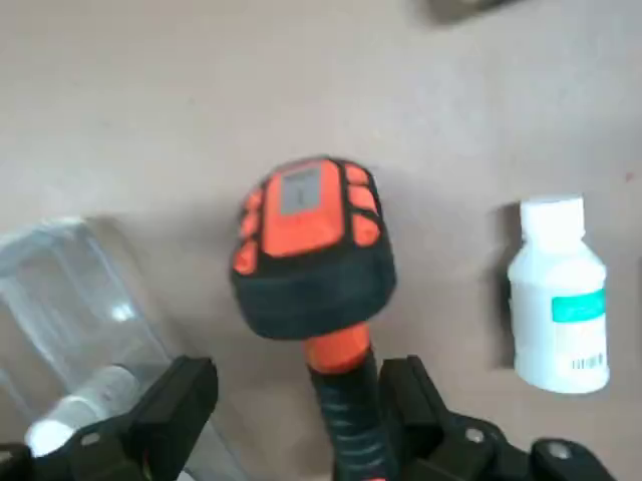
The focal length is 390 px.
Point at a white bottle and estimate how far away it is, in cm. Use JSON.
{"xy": [556, 275], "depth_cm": 19.3}
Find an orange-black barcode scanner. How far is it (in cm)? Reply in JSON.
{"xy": [313, 266], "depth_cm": 14.3}
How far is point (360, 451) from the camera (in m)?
0.18
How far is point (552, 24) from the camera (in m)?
0.20
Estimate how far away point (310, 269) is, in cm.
14.2
